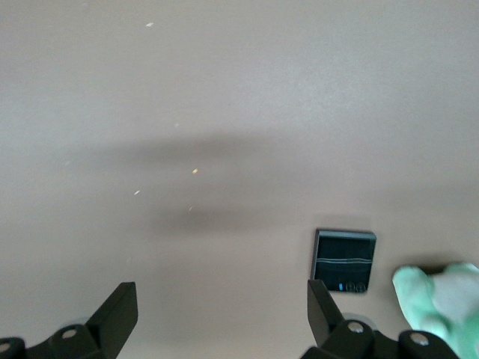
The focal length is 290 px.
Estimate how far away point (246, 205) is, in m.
0.372
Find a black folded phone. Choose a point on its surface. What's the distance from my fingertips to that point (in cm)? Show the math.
Where the fingertips would meet: pixel (222, 286), depth ≈ 16.4 cm
Black folded phone: pixel (344, 260), depth ≈ 37.1 cm
Forward = object depth - fingertip depth = 37.1 - 16.4 = 20.7 cm
Right of the fingertips ≈ 14.3 cm
Down from the fingertips ≈ 4.3 cm
Total distance = √(forward² + right² + down²) = √(20.7² + 14.3² + 4.3²) = 25.5 cm
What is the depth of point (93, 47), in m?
0.344
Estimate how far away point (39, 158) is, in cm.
37.9
